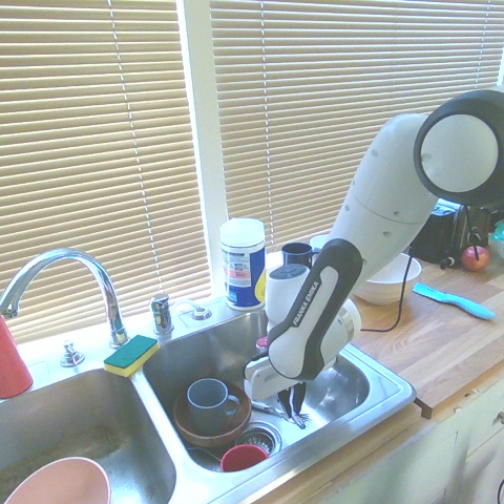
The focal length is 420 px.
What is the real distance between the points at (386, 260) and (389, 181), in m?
0.115
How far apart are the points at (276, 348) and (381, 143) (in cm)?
33.2
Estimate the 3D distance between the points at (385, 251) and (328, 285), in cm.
8.7
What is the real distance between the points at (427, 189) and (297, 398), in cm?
53.6
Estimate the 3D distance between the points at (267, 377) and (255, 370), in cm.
3.2
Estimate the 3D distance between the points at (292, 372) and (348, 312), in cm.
13.9
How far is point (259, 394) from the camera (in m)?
0.788
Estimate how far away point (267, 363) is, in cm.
78.2
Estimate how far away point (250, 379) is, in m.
0.776
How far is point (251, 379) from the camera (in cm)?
77.3
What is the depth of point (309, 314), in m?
0.590
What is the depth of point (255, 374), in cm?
76.8
